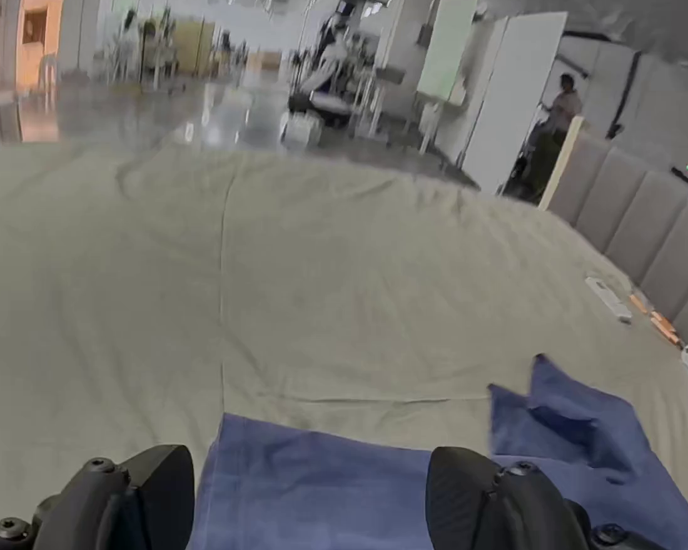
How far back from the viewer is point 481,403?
1.114 ft

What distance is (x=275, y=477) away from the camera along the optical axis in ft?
0.72

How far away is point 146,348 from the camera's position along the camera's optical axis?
28.1 centimetres

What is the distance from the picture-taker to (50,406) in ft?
0.66

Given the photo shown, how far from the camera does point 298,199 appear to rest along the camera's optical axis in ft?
2.14

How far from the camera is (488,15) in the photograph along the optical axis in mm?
3158

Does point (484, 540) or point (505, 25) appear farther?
point (505, 25)

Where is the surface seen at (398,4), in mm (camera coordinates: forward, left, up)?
(4636, -960, 4341)

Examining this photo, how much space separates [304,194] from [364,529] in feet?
1.95

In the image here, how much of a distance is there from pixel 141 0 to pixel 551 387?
7735 millimetres

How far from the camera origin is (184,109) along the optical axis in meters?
3.66

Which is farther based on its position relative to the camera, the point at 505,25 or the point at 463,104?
the point at 463,104

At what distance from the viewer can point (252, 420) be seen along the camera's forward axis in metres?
0.26

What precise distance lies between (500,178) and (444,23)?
7.964ft

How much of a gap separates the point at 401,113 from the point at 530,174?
6.973ft

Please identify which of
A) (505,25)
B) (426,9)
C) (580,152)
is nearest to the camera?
(580,152)

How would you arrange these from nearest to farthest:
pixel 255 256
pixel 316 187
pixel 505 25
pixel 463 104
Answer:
1. pixel 255 256
2. pixel 316 187
3. pixel 505 25
4. pixel 463 104

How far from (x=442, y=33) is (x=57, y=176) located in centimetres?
456.8

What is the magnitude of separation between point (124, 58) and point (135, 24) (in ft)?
2.93

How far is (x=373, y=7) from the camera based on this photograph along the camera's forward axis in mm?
5581

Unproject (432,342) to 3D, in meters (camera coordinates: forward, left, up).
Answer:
(0.402, -0.104, -0.077)

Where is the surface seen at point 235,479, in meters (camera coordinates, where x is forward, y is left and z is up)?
(0.210, 0.072, -0.140)

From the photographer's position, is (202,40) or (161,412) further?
(202,40)
